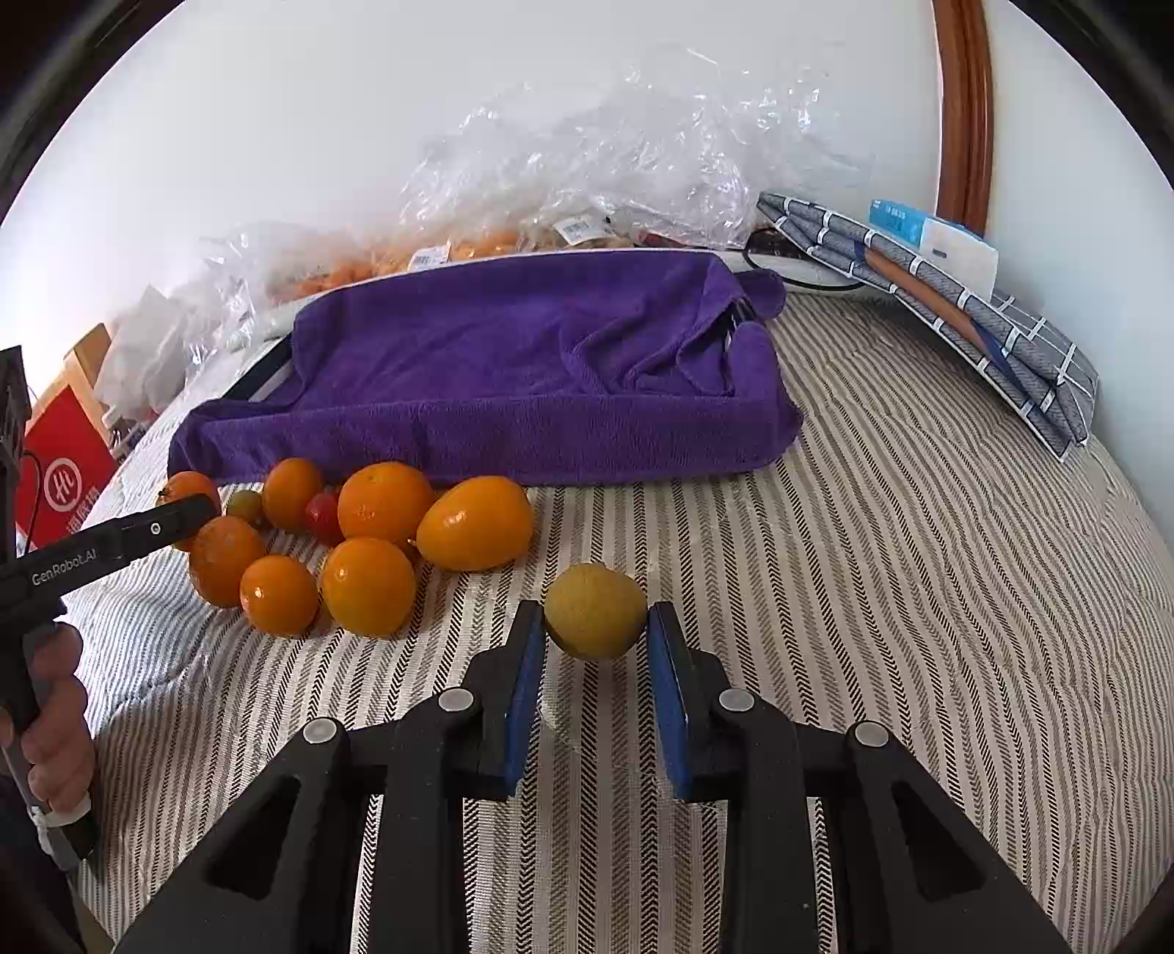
Distance of the yellow-green fruit at pixel x=596, y=610 from the lens, in centimeters? Answer in JSON.

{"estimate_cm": 10.5}

Hey, how wide's the yellow-green fruit at pixel x=596, y=610, in centimeters? Answer in JSON.

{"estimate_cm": 2.5}

Which has the lower depth value, the purple towel at pixel x=580, y=365 or the striped bedcover at pixel x=968, y=591? Answer in JSON.

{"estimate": "striped bedcover"}

Between the purple towel at pixel x=580, y=365 and the yellow-green fruit at pixel x=596, y=610, how far is it, in centimeters? Answer in JSON.

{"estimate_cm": 15.9}

